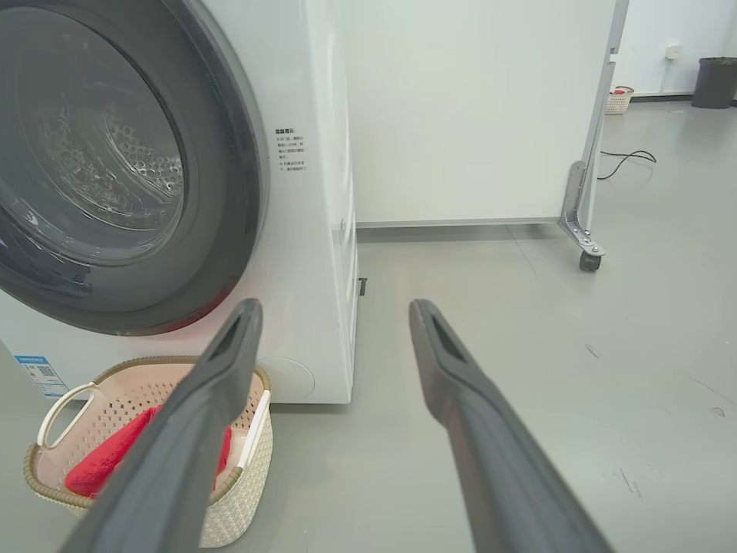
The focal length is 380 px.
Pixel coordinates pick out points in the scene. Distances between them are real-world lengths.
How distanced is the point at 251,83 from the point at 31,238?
36.9 cm

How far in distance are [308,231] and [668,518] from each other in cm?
57.5

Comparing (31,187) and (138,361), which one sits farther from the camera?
(138,361)

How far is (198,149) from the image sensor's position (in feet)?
1.211

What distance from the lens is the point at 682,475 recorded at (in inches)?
20.78

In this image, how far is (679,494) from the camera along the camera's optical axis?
1.656 feet

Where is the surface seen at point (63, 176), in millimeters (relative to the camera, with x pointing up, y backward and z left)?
(138, -464, 411)

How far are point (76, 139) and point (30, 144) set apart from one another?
0.243 ft

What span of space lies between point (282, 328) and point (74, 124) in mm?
364

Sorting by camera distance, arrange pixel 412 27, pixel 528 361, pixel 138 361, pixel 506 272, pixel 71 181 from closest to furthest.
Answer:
1. pixel 71 181
2. pixel 138 361
3. pixel 528 361
4. pixel 412 27
5. pixel 506 272

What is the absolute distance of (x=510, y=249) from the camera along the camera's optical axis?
111.2 cm

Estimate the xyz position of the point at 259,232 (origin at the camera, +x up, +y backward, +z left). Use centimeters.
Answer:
(5.1, -42.2, 12.6)

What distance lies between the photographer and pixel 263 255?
18.26 inches

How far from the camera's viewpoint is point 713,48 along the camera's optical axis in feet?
9.261

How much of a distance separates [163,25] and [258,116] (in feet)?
0.359

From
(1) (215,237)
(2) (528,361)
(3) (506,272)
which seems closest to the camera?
(1) (215,237)

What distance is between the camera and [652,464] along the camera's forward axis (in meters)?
0.543

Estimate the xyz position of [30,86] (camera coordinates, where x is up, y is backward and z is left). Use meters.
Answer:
(0.221, -0.389, 0.386)

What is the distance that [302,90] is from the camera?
38.2 centimetres

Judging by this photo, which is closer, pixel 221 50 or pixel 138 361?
pixel 221 50

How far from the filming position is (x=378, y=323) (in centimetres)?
84.8

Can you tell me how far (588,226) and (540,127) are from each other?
322 mm

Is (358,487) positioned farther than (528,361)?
No
